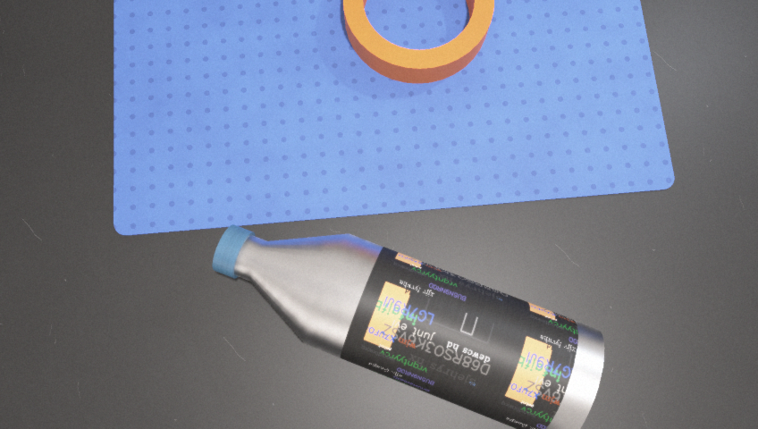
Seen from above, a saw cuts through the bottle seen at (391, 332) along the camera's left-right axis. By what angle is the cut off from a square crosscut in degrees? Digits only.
69
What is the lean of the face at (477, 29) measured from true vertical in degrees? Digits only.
90
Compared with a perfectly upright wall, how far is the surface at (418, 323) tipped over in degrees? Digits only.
87
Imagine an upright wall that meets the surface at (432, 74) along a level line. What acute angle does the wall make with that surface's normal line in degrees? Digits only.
90
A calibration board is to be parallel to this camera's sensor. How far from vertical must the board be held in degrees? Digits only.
78
